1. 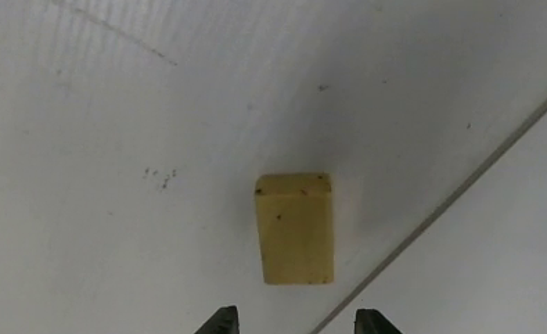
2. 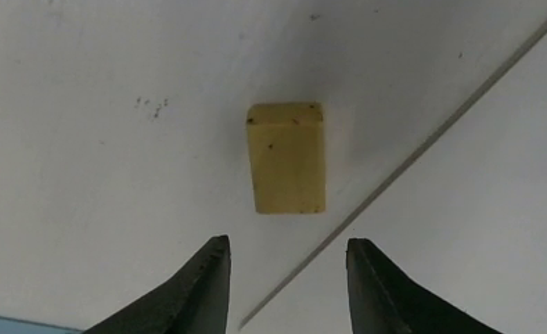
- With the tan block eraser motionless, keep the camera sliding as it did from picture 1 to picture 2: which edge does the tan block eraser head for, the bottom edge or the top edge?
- the top edge
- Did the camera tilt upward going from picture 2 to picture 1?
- yes
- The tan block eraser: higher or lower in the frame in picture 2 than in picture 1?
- higher
